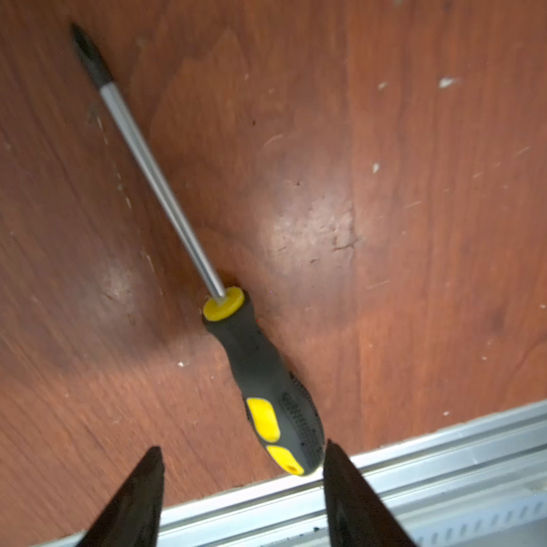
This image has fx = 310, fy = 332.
Sideways adjustment for the screwdriver near x=278, y=403? Round it. Answer in a sentence.
Answer:
Taken left-right from the claw, the screwdriver near x=278, y=403 is located 1 cm right.
Is the screwdriver near x=278, y=403 still farther away than 4 cm along the line the tool tip is pointing?
Answer:
no
